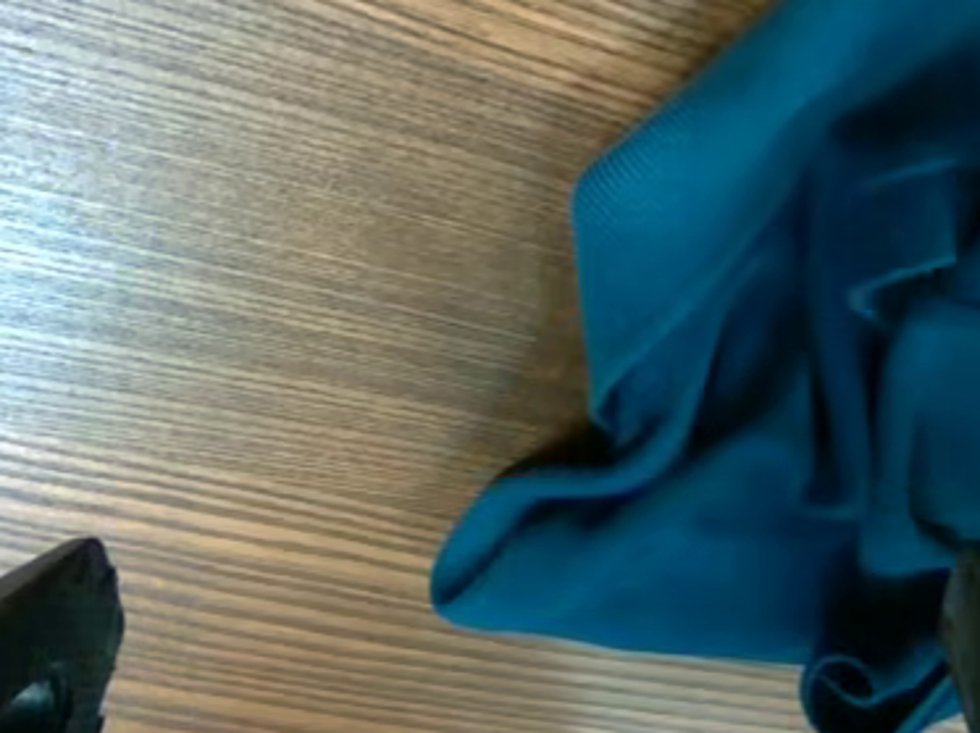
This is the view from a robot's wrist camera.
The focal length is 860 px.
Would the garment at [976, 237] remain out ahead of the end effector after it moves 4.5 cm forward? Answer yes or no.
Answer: yes
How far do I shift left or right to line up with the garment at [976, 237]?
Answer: 9.1 cm right
